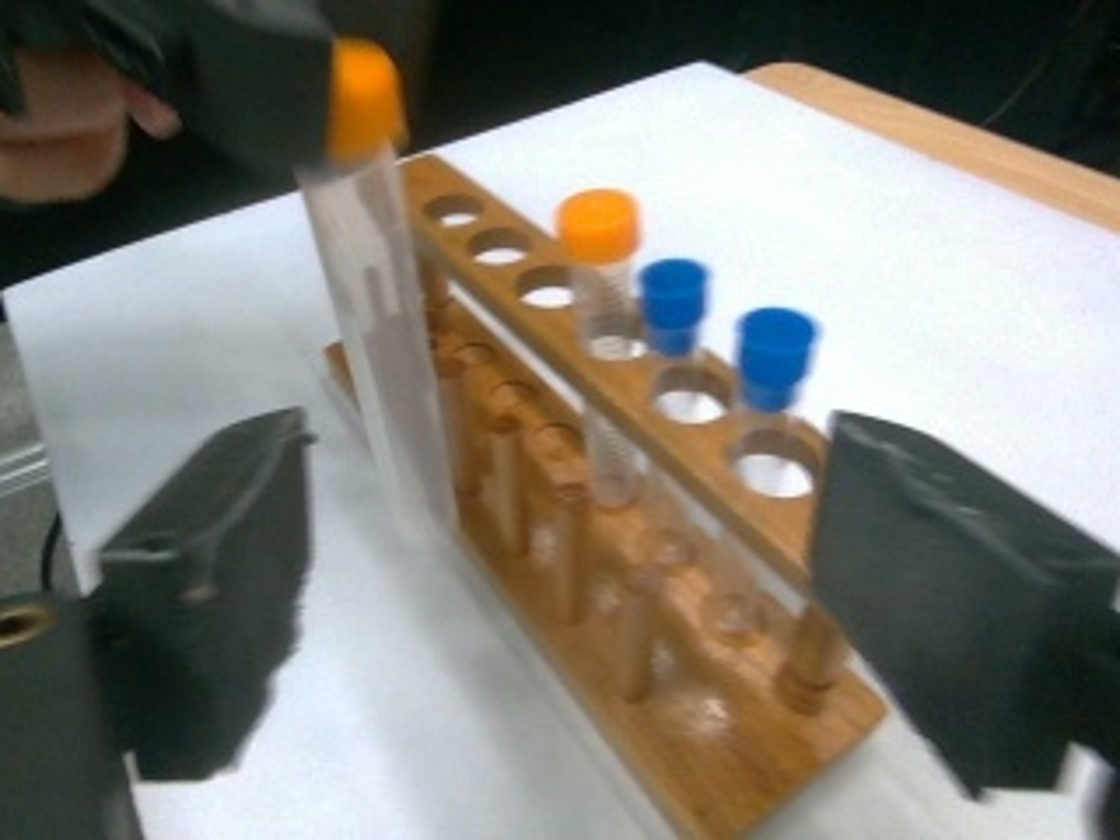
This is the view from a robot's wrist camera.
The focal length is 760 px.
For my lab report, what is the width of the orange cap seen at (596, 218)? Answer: 20 mm or so.
